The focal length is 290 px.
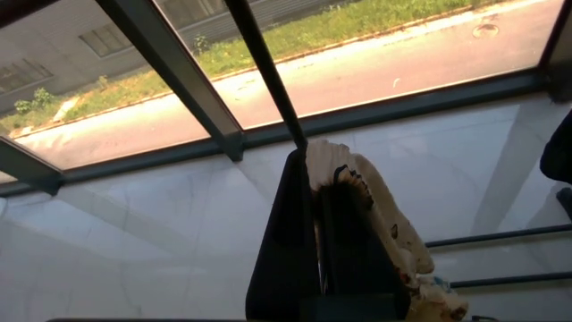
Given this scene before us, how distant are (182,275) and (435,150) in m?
1.008

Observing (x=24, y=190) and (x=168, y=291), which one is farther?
(x=24, y=190)

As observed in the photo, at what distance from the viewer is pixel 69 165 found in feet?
5.055

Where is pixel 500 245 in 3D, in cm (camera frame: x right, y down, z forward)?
(61.3, 24.2, 82.6)

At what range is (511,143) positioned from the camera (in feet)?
3.113

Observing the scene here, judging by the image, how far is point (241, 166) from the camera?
48.88 inches

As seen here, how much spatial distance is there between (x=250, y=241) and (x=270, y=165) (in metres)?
0.312

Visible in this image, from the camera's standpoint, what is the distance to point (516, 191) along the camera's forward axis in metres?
0.880

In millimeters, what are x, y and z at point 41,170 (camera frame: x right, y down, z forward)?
(-1206, 53, 1459)

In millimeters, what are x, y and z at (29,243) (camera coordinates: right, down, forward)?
(-1226, 404, 1412)

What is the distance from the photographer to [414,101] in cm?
108.6

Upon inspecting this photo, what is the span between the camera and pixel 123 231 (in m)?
1.265

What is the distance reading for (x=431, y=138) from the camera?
1.043 m

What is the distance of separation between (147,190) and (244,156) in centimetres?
48.5

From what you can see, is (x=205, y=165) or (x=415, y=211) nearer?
(x=415, y=211)

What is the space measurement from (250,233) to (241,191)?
0.586 ft

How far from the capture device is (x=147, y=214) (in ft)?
4.178

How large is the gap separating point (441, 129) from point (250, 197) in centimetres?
74.5

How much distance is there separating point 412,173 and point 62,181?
5.574ft

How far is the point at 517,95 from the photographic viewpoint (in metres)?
1.015

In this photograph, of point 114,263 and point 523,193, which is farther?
point 114,263
